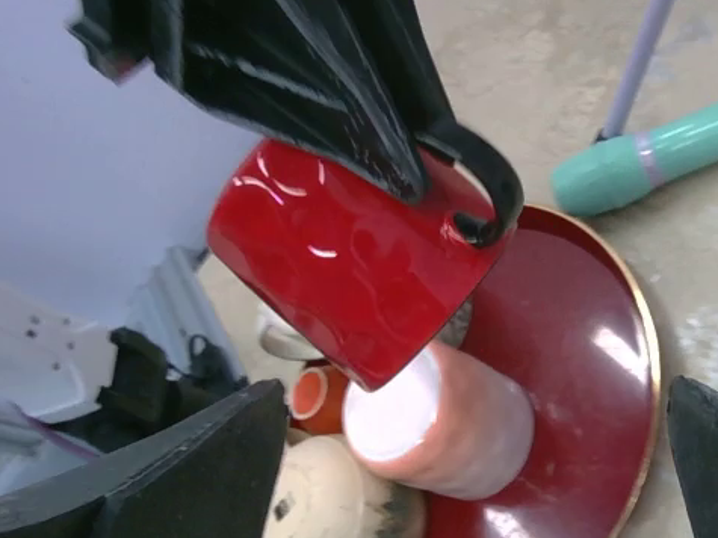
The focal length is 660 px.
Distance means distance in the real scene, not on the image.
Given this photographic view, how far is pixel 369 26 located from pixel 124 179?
0.634 meters

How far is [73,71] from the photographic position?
2.292 feet

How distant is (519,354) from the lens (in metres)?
0.431

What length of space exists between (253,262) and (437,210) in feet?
0.204

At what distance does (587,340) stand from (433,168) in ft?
0.775

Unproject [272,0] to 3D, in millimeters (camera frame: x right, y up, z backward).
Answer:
(-21, 70, -183)

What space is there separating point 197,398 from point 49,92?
13.33 inches

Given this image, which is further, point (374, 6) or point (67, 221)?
point (67, 221)

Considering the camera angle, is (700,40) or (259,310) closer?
(700,40)

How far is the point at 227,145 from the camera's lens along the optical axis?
0.795 meters

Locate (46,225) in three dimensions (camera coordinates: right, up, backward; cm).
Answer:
(-32.4, 4.4, -76.6)

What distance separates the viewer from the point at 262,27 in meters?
0.192

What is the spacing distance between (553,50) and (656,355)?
30.1 centimetres

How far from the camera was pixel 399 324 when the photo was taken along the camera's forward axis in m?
0.214

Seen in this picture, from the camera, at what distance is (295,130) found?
8.28 inches

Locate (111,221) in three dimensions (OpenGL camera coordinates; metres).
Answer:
(-0.268, 0.051, -0.791)

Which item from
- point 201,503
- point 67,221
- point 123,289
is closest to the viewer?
point 201,503

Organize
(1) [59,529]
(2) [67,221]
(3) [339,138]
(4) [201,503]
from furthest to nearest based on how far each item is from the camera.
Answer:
(2) [67,221] > (3) [339,138] > (4) [201,503] > (1) [59,529]

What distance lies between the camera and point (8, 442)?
865 mm

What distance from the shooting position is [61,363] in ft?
1.568

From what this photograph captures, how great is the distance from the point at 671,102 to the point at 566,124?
0.273ft

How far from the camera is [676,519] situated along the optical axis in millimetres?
318

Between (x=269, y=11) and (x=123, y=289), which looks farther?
(x=123, y=289)
